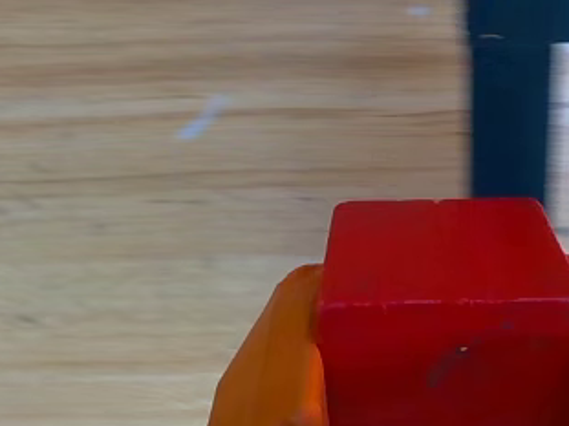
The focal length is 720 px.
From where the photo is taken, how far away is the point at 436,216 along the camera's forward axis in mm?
124

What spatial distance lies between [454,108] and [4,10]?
0.098 m

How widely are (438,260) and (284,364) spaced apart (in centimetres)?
2.9

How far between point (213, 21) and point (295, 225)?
0.050 metres

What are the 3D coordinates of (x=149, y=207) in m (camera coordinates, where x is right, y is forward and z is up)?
(-0.031, 0.179, 0.001)

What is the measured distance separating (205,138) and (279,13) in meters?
0.033

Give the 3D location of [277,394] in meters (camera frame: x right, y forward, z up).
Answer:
(-0.001, 0.101, -0.025)

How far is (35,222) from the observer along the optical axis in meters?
0.185

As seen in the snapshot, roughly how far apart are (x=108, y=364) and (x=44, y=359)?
0.057ft

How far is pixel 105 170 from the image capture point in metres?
0.176

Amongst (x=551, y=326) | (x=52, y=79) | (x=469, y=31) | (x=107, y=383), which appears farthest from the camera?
(x=107, y=383)

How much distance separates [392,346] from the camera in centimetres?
10.5

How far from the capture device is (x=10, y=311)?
7.79 inches

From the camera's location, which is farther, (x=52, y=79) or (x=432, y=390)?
(x=52, y=79)

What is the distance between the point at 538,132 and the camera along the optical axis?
0.509ft

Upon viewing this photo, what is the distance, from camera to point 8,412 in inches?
8.37

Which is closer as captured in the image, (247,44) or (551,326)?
(551,326)

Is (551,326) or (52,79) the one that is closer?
(551,326)

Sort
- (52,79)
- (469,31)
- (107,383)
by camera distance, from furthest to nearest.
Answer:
(107,383) → (52,79) → (469,31)

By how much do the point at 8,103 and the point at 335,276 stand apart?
99mm

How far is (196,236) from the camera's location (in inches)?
7.09

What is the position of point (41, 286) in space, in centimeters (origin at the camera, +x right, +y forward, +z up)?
(-6.1, 19.3, -1.9)

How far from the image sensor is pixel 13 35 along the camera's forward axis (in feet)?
0.547
